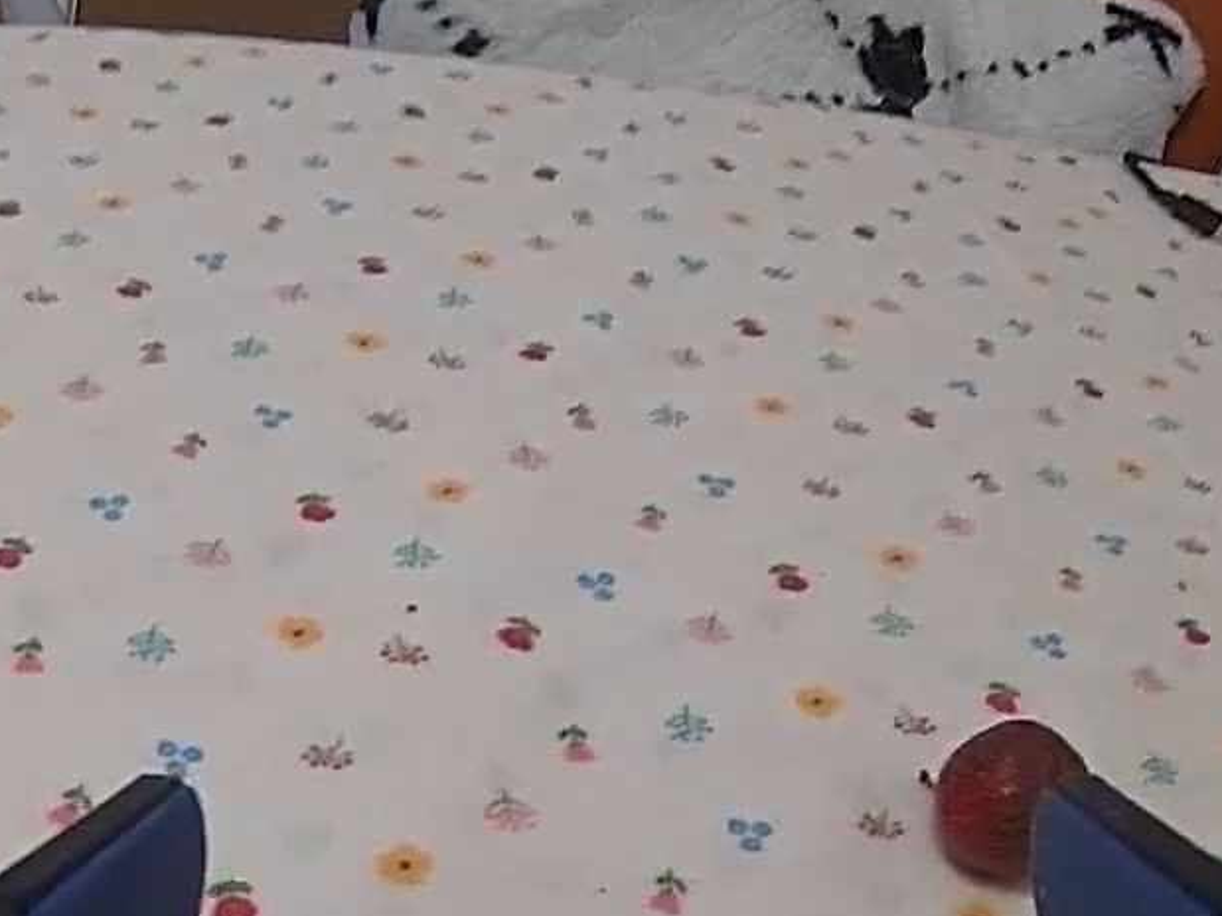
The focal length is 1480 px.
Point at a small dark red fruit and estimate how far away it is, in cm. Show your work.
Pixel: (988, 853)
Edge pixels: (958, 869), (1036, 723)
Size in the image = √((1036 - 958)² + (869 - 723)²) = 166 px
Real size ≈ 2.6 cm
Distance from the camera = focal length · real size / size in the image = 1480 · 2.6 / 166 = 23.2 cm
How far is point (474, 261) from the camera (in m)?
0.34
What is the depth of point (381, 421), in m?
0.29
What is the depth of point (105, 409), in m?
0.27
